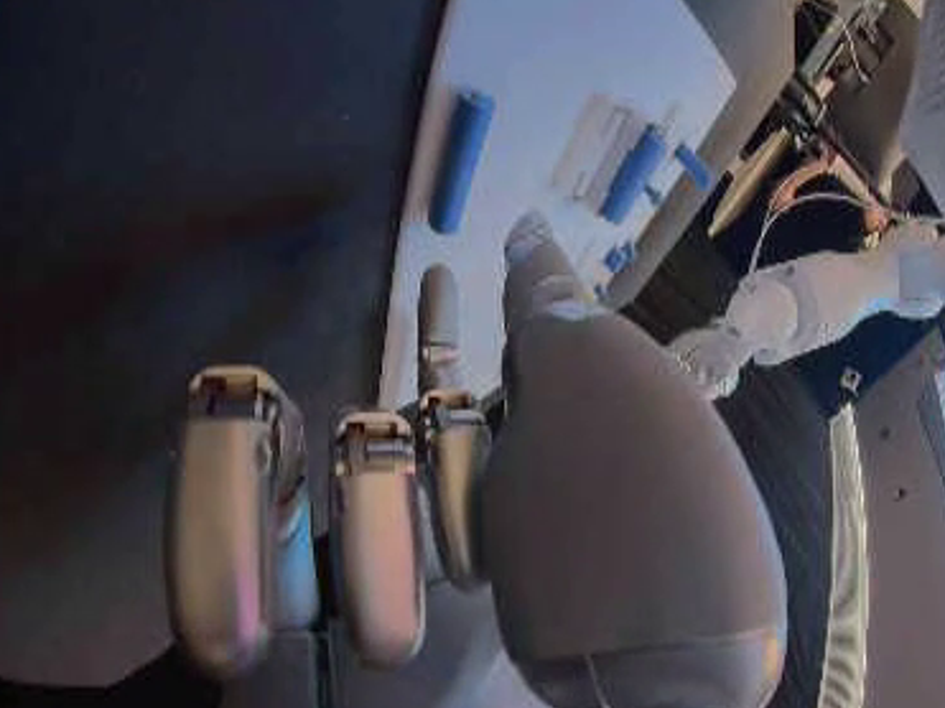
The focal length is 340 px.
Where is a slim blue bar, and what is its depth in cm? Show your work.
Pixel: (462, 156)
Endpoints: (442, 232), (476, 94)
Apparent size = √((476 - 442)² + (232 - 94)²) = 142 px
Real size ≈ 4.7 cm
Depth = focal length · real size / apparent size = 340 · 4.7 / 142 = 11.3 cm
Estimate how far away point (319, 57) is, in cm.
7.4
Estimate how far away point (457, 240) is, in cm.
17.8
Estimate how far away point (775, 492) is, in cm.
141.3
